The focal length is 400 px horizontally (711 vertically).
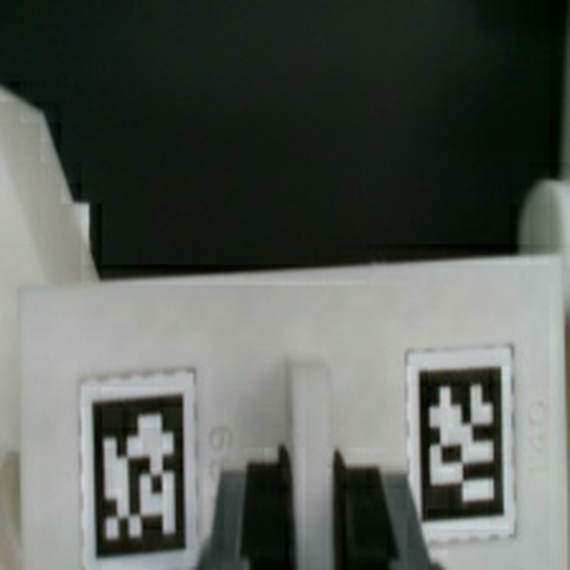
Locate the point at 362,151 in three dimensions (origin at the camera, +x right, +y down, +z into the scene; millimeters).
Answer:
(25, -24, 135)

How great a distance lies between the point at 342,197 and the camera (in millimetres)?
136

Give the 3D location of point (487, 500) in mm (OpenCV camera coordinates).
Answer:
(55, 34, 112)

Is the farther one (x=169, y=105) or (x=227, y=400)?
(x=169, y=105)

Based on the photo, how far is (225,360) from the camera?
0.358ft

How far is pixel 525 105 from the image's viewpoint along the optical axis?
0.136m

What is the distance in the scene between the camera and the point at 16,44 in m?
0.132

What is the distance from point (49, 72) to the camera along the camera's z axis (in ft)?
0.435

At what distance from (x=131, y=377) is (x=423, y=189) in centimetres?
9.8

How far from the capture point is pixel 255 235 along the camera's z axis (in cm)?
13.5

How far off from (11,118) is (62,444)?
0.172 ft

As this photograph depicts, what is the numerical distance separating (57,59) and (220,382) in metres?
0.084

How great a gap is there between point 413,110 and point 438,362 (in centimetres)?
5.1

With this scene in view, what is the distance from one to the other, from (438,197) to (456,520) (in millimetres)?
59

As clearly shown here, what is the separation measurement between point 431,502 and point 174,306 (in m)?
0.077

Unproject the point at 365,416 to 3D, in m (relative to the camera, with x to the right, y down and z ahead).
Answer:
(0.021, 0.021, 0.111)

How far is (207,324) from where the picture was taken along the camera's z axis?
0.109 metres

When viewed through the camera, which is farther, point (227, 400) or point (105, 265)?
point (105, 265)

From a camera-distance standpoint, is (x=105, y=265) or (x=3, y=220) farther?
(x=105, y=265)

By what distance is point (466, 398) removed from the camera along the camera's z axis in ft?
0.368

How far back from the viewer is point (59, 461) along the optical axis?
4.19 inches
